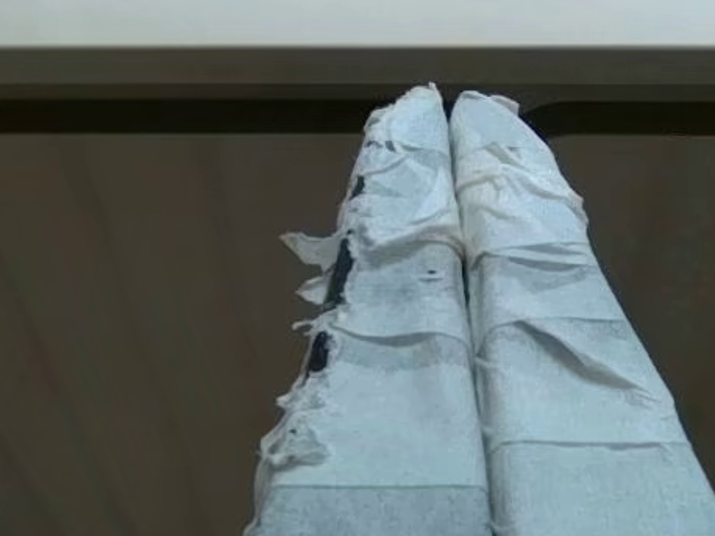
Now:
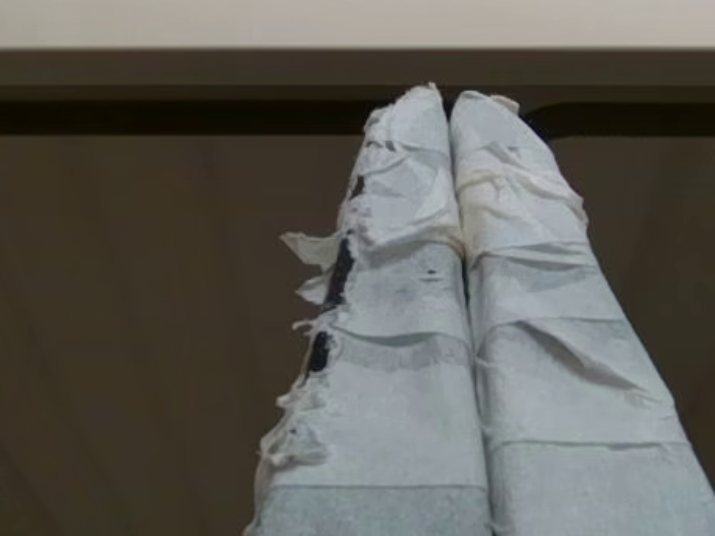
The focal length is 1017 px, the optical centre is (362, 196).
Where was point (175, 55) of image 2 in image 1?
[177, 54]
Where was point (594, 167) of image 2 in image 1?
[594, 167]
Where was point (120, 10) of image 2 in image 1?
[122, 9]
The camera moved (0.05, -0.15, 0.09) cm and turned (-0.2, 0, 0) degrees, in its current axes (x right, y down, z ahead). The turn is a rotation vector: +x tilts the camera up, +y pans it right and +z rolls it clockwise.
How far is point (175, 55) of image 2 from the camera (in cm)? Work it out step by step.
Match in image 1: (177, 54)
Lens distortion: small
Without the rotation = (177, 54) rotated by (0.2, 0, 0) degrees = (177, 50)
Disparity in y = 50 - 55 = -5 px, too small to triangulate
Depth ≈ 29.6 cm
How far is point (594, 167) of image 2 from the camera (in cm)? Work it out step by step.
Match in image 1: (594, 167)
Lens distortion: small
Without the rotation = (594, 167) rotated by (0.2, 0, 0) degrees = (594, 163)
Disparity in y = 163 - 167 = -4 px, too small to triangulate
Depth ≈ 32.2 cm
